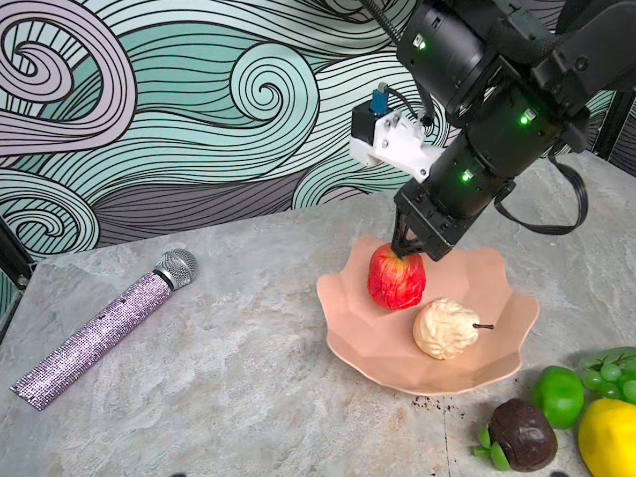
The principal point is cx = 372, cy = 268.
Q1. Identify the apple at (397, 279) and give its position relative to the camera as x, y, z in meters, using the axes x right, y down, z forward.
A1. (0.035, -0.001, 0.406)

